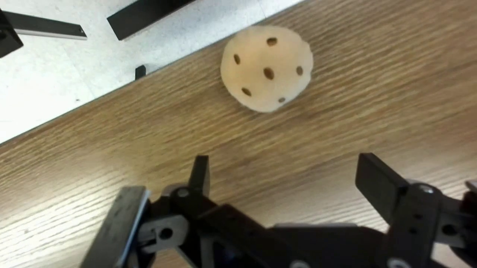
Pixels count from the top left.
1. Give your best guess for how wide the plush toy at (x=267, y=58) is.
Approx. 5.5 cm.
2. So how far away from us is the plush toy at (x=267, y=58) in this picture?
Approx. 16.3 cm.
